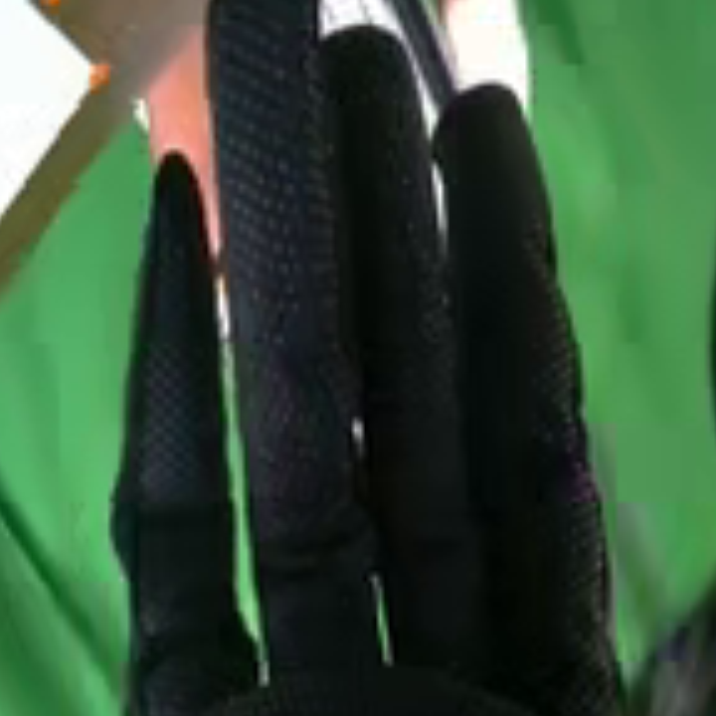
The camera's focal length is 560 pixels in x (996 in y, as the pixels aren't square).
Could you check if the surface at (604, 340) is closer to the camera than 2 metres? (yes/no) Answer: yes
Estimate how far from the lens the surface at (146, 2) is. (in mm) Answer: approximately 318 millimetres
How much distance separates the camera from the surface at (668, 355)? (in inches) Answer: approximately 42.0 inches
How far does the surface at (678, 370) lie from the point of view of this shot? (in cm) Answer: approximately 106.9 centimetres
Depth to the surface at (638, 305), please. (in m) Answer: approximately 1.060 metres
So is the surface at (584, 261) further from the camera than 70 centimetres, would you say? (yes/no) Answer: yes
